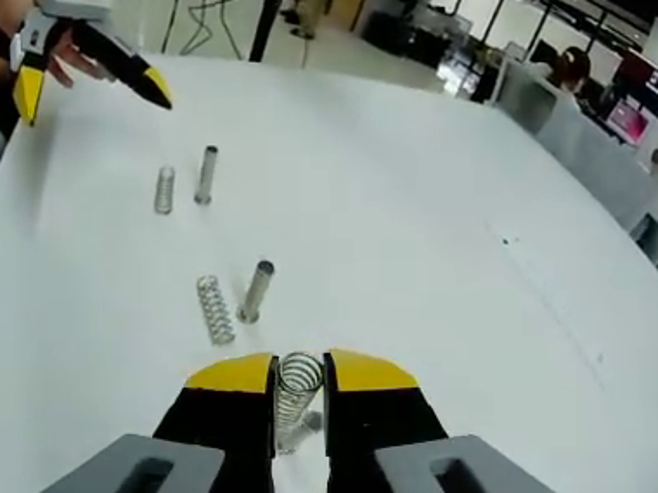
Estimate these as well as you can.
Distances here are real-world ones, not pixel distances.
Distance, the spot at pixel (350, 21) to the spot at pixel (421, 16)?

Estimated: 105.0 centimetres.

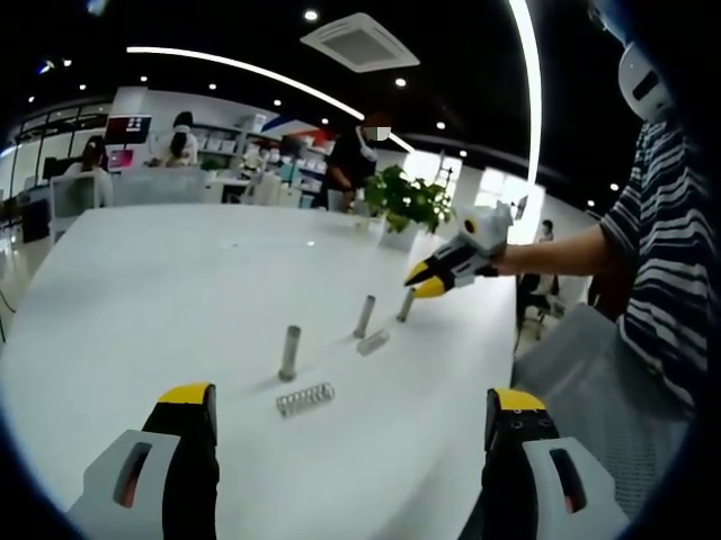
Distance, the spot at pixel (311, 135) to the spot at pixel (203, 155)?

Estimated: 254.8 centimetres.

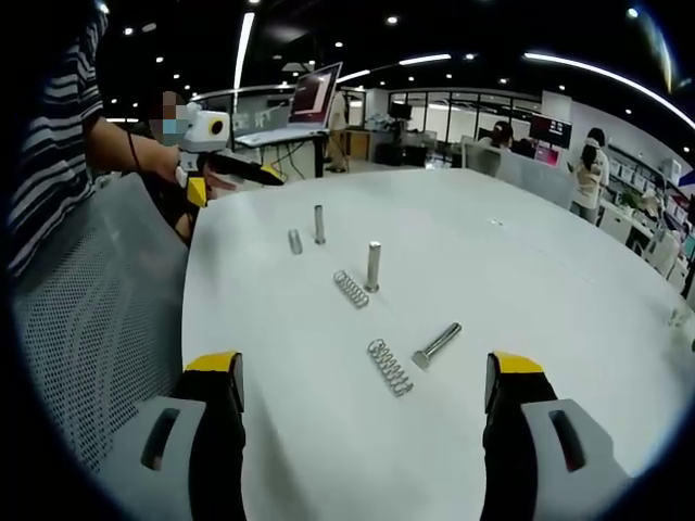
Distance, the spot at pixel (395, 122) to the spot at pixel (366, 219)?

Estimated: 524.6 centimetres.

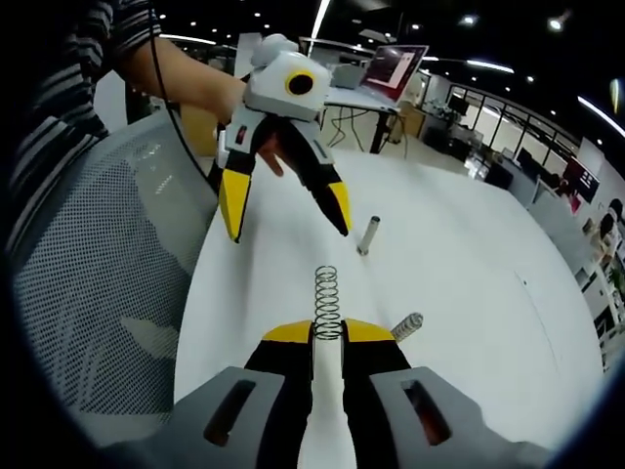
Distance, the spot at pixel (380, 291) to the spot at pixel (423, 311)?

Estimated: 6.1 centimetres.

